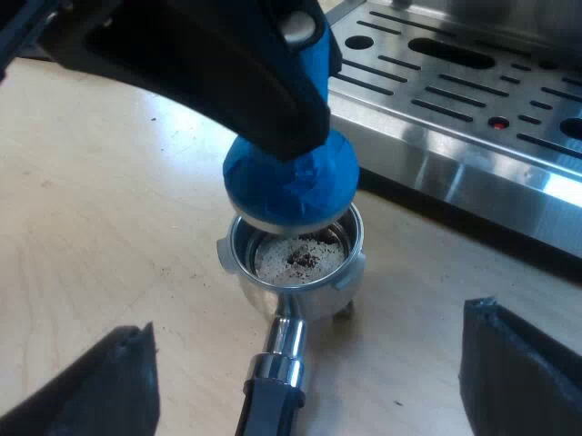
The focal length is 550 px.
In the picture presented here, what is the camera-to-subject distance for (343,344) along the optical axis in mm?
274

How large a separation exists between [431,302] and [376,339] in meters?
0.04

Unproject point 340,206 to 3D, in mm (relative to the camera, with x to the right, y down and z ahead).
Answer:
(15, -8, 200)

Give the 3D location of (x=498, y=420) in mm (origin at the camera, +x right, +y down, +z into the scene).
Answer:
(35, 34, 98)

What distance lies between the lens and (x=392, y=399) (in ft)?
0.83

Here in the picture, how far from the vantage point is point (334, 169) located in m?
0.20

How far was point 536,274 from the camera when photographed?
0.966ft

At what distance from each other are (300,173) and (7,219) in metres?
0.25

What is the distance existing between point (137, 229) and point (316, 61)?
21.1cm

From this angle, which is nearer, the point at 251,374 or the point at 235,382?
the point at 251,374

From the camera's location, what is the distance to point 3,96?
460 mm

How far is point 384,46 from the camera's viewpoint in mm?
358

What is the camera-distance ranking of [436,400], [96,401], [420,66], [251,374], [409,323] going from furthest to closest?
[420,66] > [409,323] > [436,400] > [251,374] > [96,401]

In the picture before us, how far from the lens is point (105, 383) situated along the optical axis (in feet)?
0.28

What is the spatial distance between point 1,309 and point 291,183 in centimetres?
20.4

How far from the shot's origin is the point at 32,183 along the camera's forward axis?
0.38 m

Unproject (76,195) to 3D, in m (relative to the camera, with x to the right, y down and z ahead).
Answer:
(-0.146, -0.021, 0.367)

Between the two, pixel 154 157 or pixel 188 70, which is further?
pixel 154 157

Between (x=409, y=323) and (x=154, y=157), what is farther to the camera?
(x=154, y=157)

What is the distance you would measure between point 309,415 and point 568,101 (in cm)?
21.6

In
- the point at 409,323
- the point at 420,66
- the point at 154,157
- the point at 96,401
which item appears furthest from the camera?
the point at 154,157

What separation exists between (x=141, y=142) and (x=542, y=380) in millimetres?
364

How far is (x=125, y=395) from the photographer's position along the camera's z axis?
3.72 inches
